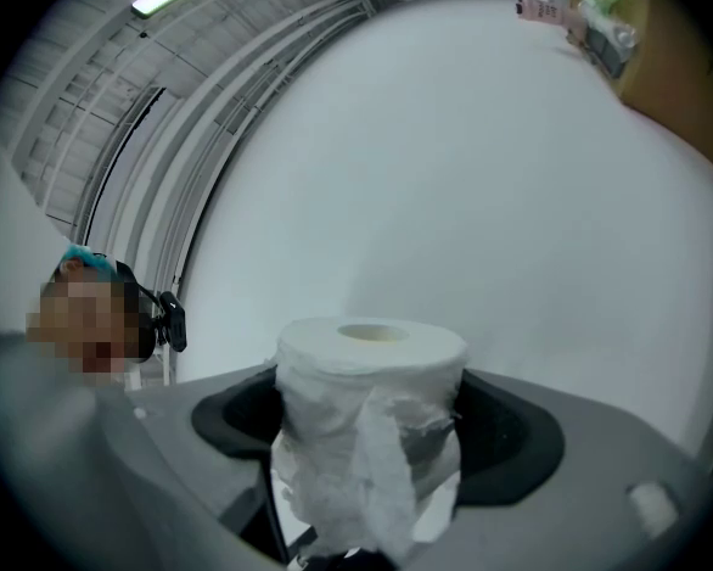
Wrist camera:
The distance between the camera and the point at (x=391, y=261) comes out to 32.2 cm.
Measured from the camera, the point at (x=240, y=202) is 80.0 cm away.
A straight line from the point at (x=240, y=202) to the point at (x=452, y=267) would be 98.9 cm long.
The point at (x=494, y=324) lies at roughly 21.8 cm from the camera.
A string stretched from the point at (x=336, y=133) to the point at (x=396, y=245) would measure 49.0 cm.
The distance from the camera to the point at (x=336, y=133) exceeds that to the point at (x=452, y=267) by 23.9 cm.
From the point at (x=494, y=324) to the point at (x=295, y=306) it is 40.2 cm.
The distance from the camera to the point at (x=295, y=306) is 43.1 cm.
